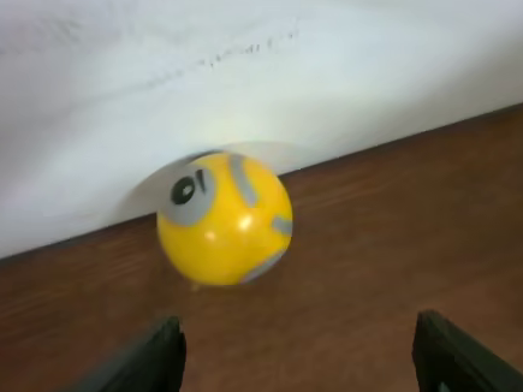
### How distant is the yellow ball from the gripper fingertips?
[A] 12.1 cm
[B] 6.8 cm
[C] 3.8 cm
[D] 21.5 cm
B

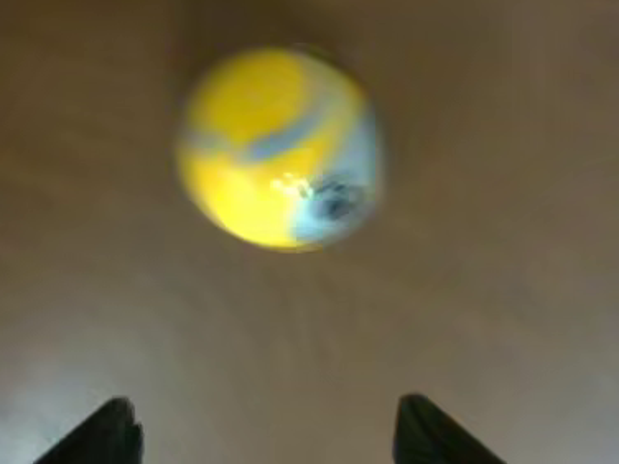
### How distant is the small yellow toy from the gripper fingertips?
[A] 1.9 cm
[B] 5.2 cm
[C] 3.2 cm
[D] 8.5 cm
D

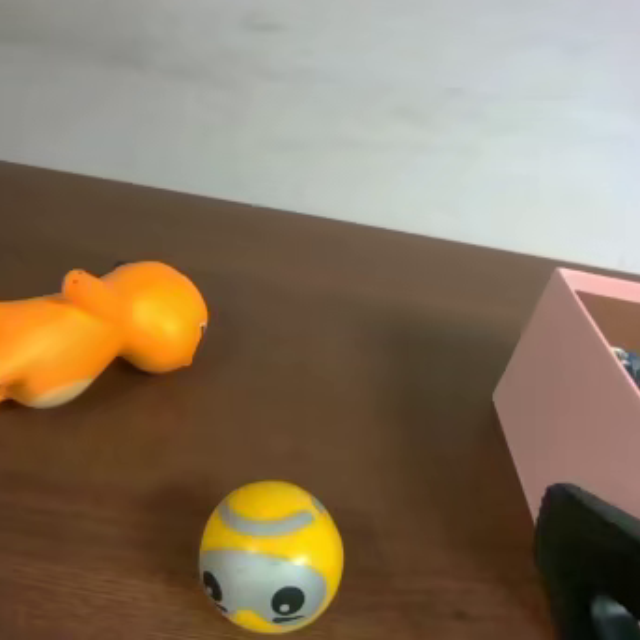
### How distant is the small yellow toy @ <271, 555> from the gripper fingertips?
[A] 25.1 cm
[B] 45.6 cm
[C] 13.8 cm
C

